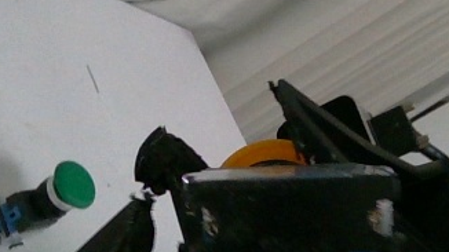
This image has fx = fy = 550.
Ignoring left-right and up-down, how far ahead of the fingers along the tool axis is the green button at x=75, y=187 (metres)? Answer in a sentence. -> The axial distance from the jaws to the green button at x=75, y=187 is 0.233 m.
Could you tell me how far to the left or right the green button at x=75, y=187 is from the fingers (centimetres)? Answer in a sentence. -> For the fingers to line up with the green button at x=75, y=187, the hand should shift 14.4 cm left.
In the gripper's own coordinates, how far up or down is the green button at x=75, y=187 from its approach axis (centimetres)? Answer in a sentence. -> The TCP, moving up or down in the gripper's own frame to center on the green button at x=75, y=187, needs to go 19.5 cm down.
